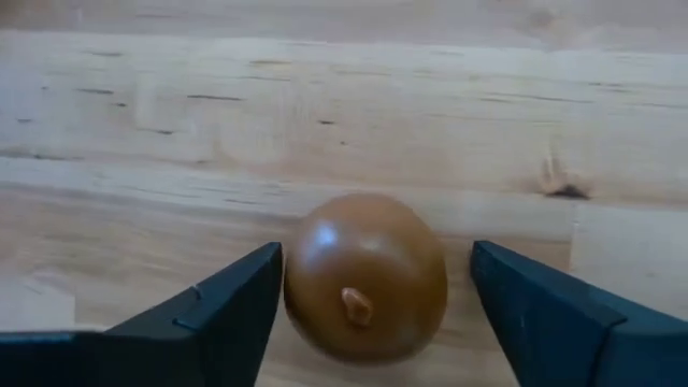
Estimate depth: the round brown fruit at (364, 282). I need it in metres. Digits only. 0.085
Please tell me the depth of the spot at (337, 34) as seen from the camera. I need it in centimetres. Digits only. 11.0
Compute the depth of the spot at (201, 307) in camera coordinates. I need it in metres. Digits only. 0.063
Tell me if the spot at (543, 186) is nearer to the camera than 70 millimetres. no
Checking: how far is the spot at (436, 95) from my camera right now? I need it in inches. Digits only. 4.2
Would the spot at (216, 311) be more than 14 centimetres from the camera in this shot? no
